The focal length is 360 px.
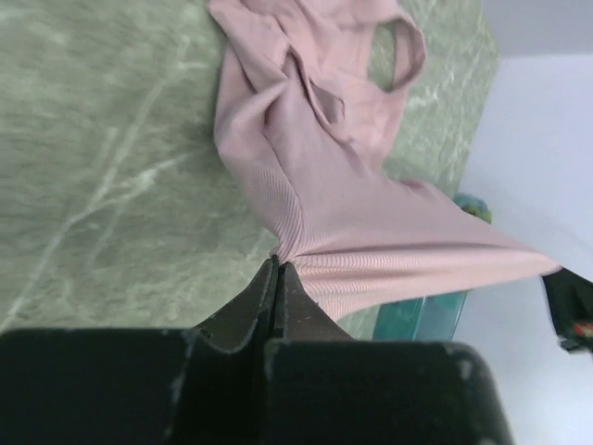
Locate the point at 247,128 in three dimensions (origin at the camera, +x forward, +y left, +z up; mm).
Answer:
(295, 38, 78)

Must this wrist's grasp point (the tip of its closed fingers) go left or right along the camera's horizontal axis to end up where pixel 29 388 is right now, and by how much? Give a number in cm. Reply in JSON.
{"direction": "left", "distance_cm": 1.7}

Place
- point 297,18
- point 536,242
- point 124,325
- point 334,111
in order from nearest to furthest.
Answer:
point 124,325
point 297,18
point 334,111
point 536,242

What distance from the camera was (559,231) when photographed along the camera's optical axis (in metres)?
0.717

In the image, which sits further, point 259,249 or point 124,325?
point 259,249

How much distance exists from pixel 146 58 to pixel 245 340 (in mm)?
272

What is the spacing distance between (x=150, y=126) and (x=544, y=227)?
0.772 metres

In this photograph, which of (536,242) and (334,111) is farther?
(536,242)

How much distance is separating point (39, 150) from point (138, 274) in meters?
0.125

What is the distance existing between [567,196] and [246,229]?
0.678 m

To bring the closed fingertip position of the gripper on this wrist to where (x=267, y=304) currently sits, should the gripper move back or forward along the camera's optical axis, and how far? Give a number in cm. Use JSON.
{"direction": "back", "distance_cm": 5.3}

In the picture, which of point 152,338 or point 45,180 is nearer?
point 152,338

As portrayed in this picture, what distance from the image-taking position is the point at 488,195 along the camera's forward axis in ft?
2.645

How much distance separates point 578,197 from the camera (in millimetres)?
703

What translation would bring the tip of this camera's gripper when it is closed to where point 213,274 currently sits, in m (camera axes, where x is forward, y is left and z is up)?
(0.228, 0.079, -0.034)

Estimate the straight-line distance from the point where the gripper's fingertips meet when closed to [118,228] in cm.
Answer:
19.9

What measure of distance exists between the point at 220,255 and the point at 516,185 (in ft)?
2.270

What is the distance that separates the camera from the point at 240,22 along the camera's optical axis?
310 mm

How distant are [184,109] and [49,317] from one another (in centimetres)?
19.5

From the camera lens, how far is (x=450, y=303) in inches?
31.90

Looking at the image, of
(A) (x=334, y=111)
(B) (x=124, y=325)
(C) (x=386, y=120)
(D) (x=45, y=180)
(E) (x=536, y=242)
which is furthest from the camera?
(E) (x=536, y=242)

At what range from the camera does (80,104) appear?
0.250 m

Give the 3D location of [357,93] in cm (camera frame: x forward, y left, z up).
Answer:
(45.8, -7.9, 16.7)

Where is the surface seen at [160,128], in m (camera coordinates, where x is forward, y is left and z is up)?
(0.296, 0.110, 0.079)

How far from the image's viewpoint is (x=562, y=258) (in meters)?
0.710

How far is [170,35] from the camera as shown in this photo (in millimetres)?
282

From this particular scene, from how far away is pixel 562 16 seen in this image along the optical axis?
2.072ft
